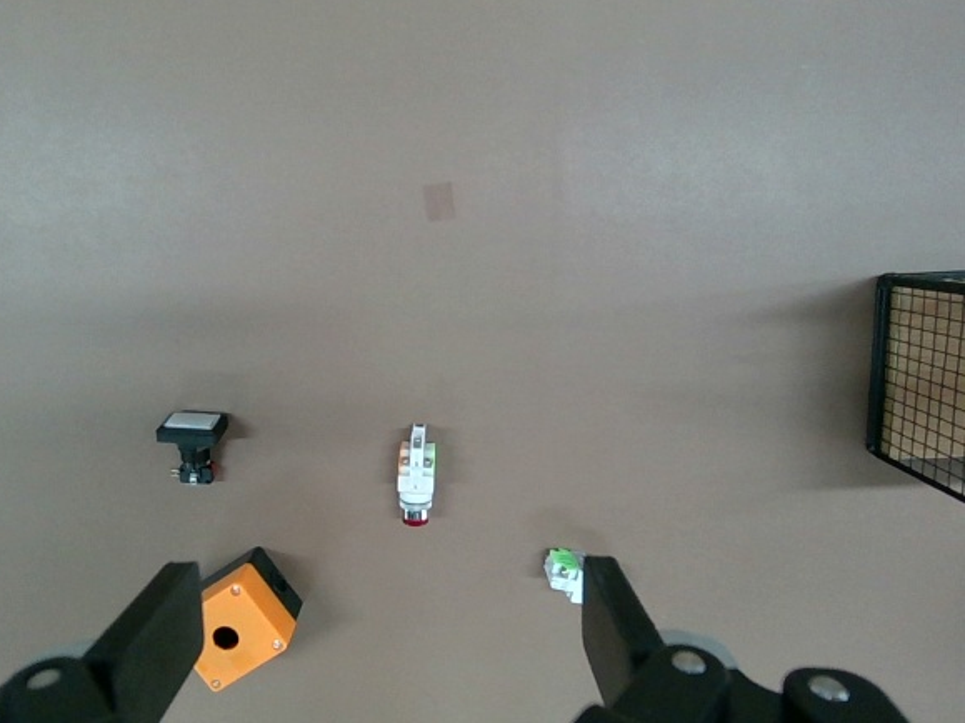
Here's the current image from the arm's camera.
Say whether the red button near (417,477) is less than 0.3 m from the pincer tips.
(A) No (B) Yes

(A)

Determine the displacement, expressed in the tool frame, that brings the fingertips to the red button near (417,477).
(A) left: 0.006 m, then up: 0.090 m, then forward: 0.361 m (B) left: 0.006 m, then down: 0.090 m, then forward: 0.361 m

(B)

